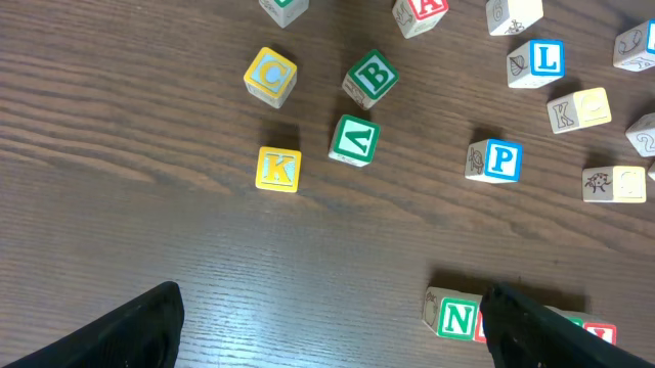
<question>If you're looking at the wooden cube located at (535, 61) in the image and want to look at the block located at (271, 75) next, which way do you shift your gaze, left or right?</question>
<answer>left</answer>
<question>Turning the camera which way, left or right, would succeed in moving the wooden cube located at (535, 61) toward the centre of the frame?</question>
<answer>right</answer>
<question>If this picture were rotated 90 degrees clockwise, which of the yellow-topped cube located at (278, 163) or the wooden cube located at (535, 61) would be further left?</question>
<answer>the yellow-topped cube</answer>
